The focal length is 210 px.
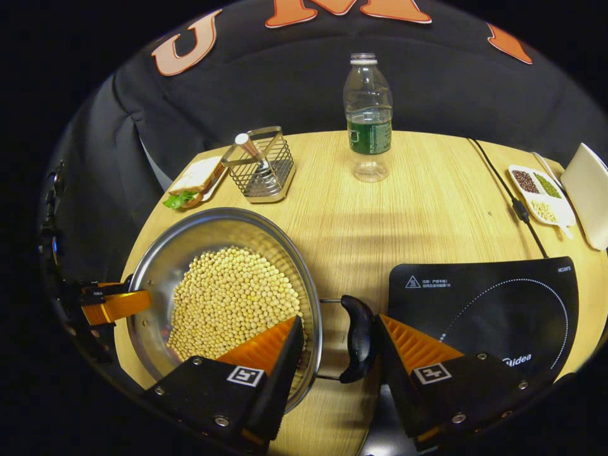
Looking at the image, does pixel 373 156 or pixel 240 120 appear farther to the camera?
pixel 240 120

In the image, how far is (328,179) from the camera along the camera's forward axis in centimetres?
33.3

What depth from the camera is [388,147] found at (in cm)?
24.3

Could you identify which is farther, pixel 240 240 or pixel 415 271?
pixel 240 240

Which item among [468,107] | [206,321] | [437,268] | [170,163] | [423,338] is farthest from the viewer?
[170,163]

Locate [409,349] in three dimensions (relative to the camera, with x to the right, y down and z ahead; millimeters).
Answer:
(55, 76, 81)

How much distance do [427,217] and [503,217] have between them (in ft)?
0.445

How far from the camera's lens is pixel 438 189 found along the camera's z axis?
0.259 meters

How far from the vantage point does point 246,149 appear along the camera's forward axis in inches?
8.15

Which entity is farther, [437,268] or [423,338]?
[437,268]

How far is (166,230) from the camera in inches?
8.46

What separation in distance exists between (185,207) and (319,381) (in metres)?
0.393

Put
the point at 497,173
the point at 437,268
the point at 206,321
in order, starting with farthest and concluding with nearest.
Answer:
the point at 497,173
the point at 206,321
the point at 437,268

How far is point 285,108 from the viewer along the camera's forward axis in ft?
1.382

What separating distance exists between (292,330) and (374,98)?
0.883ft

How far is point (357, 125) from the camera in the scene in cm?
21.6

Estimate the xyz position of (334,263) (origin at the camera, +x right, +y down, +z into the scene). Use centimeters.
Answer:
(3.5, 4.8, 23.5)

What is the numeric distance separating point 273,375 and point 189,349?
184 mm

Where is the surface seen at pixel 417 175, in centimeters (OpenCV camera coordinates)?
(18.4, -10.1, 28.8)

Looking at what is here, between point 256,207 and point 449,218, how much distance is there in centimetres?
30.0

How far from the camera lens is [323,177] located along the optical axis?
0.340 meters

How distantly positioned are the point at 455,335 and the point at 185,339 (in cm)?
28.9

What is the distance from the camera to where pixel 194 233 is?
0.226 meters
